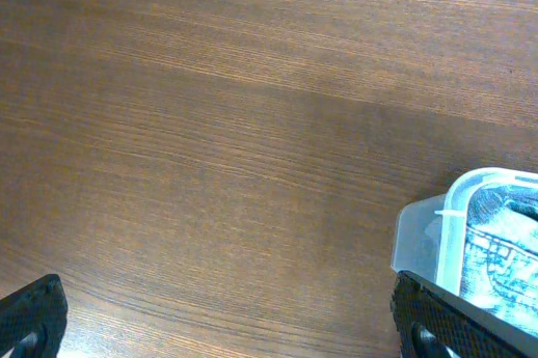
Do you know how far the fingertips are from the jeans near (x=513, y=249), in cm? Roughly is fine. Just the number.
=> 22
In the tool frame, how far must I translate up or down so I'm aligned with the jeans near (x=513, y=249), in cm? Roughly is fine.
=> down 7
